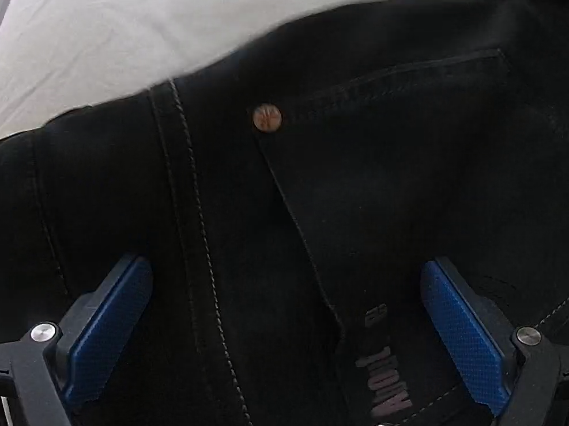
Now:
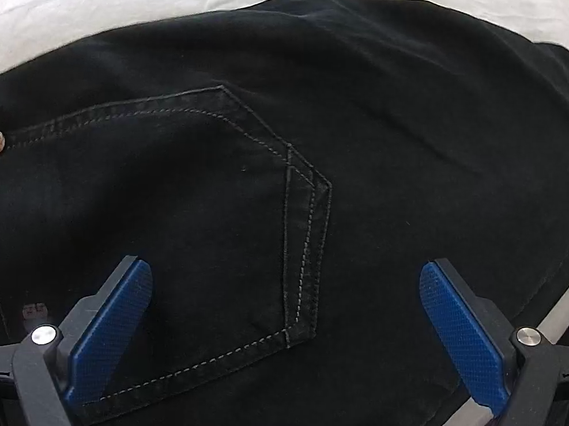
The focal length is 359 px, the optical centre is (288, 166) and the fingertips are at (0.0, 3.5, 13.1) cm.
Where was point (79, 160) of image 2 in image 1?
[398, 133]
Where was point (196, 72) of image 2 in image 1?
[474, 37]
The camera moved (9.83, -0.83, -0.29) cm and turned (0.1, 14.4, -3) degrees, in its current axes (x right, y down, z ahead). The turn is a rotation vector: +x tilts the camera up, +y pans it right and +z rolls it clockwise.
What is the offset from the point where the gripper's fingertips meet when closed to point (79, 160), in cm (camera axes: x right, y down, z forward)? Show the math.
Match in image 1: (398, 133)
Lens distortion: too large to triangulate
Depth by eye: about 13.2 cm
Right of the camera: about -8.8 cm
Down from the camera: about -0.2 cm
From the fingertips = (right, down, depth) - fingertips = (-8.8, -0.2, 13.2) - (0.0, 3.5, 13.1) = (-8.8, -3.7, 0.1) cm
Between the fingers? no
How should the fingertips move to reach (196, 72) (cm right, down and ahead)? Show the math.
Match in image 1: (474, 37)
Lens distortion: too large to triangulate
Depth by eye: about 16.5 cm
Right of the camera: about -4.4 cm
Down from the camera: about -4.6 cm
From the fingertips = (right, down, depth) - fingertips = (-4.4, -4.6, 16.5) - (0.0, 3.5, 13.1) = (-4.4, -8.1, 3.4) cm
Between the fingers? no
